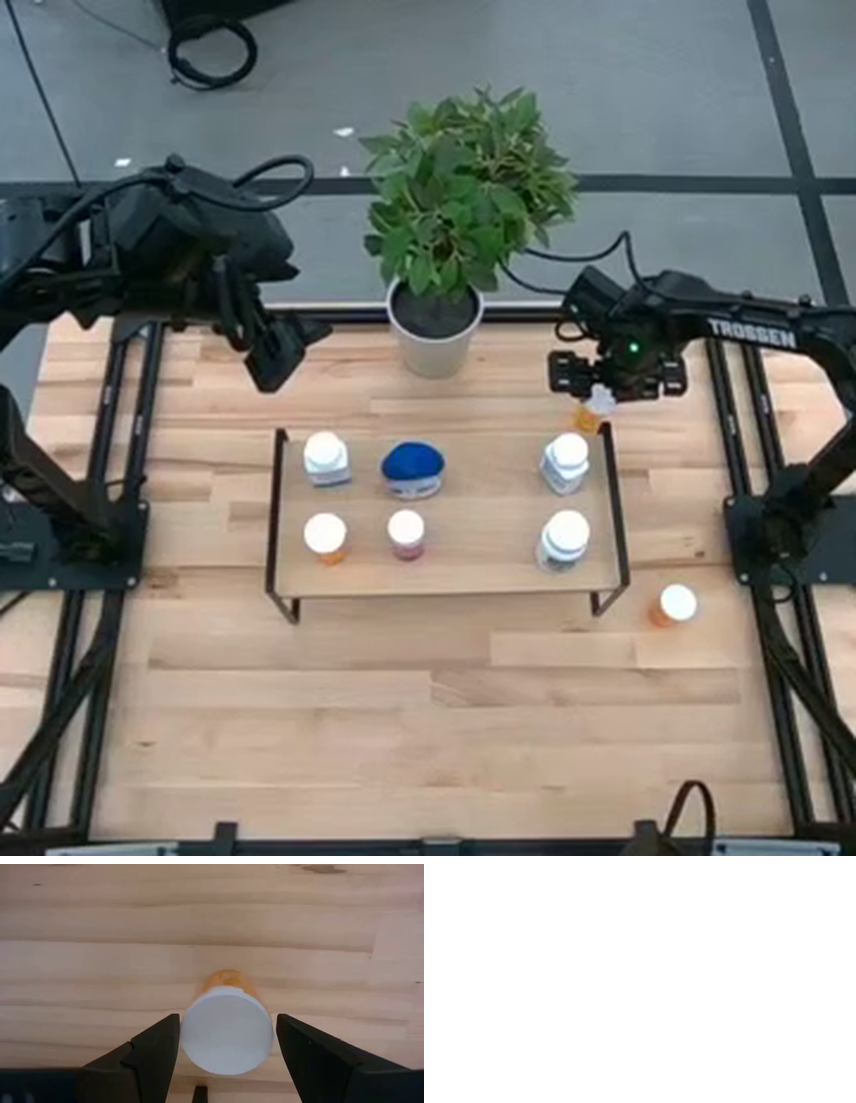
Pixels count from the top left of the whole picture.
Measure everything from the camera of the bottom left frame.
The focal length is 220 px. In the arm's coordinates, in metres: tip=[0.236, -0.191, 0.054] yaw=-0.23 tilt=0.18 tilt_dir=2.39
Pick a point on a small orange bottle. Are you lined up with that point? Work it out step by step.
Small orange bottle: at (226, 1029)
Where the gripper would land: (230, 1021)
Offset right in the image ≈ -0.001 m
Offset up in the image ≈ -0.002 m
Image right, in the arm's axes = (cos(yaw), sin(yaw)) = (cos(-0.23), sin(-0.23)) = (0.974, -0.228)
Image up, in the arm's axes = (-sin(yaw), cos(yaw)) = (0.228, 0.974)
Move = offset right × image right + offset up × image up = -0.001 × (0.974, -0.228) + (-0.002) × (0.228, 0.974) = (-0.001, -0.002) m
Goal = tip + move = (0.236, -0.191) + (-0.001, -0.002) = (0.235, -0.193) m
Distance to move = √((-0.001)² + (-0.002)²) = 0.002 m
Lined up (within 0.02 m)? 0.002 < 0.02, so yes
